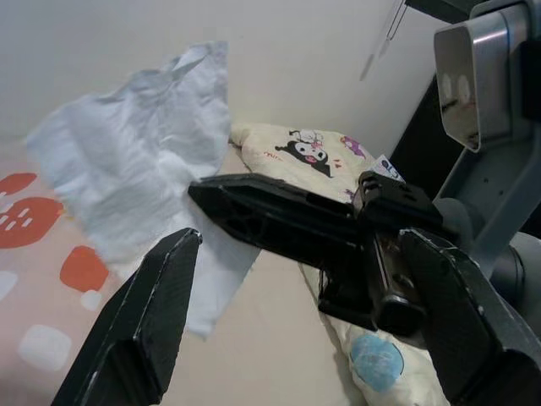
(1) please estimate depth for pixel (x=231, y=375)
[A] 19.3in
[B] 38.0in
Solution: A
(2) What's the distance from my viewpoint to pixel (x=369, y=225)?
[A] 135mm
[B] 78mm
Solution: A
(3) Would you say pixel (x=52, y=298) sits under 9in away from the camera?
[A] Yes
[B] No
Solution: B
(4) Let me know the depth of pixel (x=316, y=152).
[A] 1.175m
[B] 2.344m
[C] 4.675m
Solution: A
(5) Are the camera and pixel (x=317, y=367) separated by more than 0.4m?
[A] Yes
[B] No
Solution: A
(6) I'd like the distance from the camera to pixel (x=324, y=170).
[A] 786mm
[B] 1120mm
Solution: B
